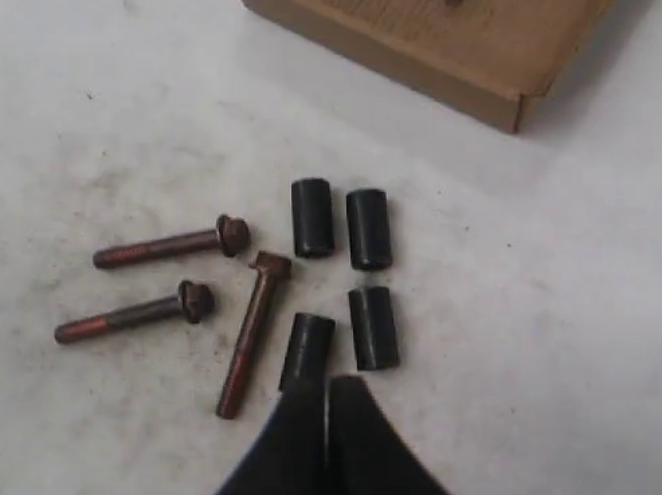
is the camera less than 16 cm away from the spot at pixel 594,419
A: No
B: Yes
A: No
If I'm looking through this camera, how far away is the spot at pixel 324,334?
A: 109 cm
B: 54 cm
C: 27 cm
C: 27 cm
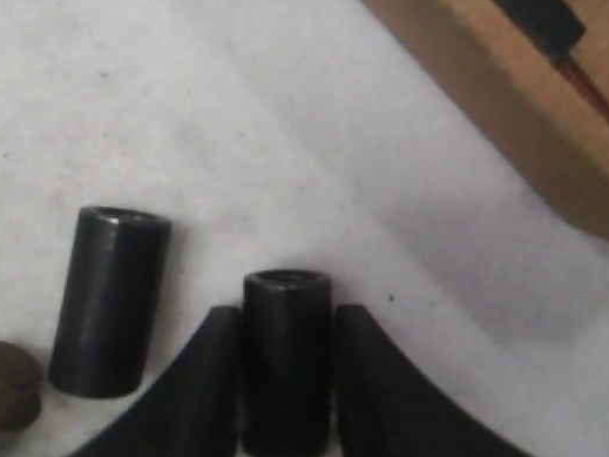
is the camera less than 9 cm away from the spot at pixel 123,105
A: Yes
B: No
B: No
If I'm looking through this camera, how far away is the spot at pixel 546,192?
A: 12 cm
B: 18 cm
A: 12 cm
